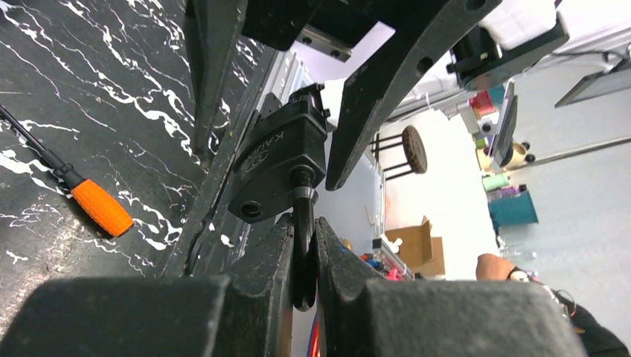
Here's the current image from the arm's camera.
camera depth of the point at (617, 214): 86 inches
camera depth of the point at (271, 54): 28 inches
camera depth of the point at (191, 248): 17 inches
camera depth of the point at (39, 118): 12 inches
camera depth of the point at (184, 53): 19 inches
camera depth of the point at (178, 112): 18 inches
